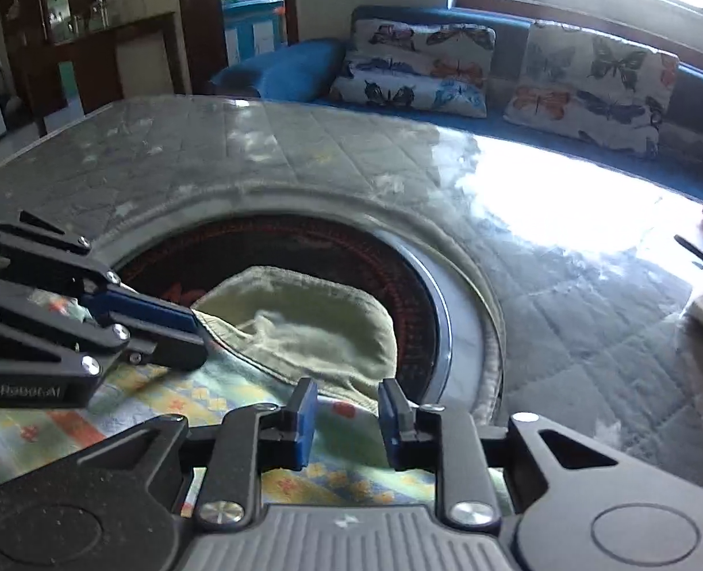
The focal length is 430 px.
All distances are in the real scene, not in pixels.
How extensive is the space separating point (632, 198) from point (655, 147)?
1319mm

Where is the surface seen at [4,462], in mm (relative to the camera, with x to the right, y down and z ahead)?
(-165, 85, 140)

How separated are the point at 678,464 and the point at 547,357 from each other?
0.096 metres

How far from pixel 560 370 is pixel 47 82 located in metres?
4.417

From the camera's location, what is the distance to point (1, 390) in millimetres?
98

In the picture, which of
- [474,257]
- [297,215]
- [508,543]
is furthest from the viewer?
[297,215]

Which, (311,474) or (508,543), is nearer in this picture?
(508,543)

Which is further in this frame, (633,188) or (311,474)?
(633,188)

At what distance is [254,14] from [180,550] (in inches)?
147.51

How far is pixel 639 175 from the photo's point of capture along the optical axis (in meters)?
1.135

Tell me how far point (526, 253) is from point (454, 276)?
0.199 feet

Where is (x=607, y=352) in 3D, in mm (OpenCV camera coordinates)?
(145, 38, 210)

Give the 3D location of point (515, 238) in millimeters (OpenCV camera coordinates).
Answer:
(119, -34, 293)

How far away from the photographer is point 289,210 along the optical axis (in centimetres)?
33.1

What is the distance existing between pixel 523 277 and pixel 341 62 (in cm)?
172.1

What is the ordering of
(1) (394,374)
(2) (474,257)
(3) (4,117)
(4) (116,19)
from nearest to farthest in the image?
(1) (394,374), (2) (474,257), (4) (116,19), (3) (4,117)

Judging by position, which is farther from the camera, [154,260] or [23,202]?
[23,202]

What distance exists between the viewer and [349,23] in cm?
179.6

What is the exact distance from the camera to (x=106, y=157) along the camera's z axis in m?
0.452

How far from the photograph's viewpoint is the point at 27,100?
124.79 inches

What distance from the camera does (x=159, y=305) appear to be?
18.8 centimetres

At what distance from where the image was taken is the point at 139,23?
82.69 inches

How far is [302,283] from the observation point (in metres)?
0.238
